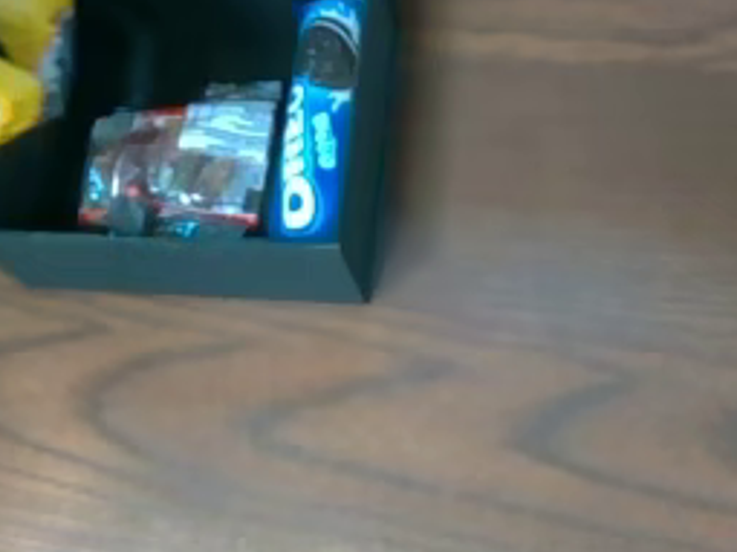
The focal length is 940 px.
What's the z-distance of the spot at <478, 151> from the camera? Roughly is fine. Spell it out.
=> Fifty-three centimetres.
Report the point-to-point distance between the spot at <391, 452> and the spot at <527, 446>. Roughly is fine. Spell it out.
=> Seven centimetres.
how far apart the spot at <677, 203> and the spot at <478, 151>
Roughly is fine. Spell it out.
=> Eleven centimetres.
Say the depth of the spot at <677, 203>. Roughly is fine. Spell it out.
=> Fifty centimetres.
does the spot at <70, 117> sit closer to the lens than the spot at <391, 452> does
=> No.
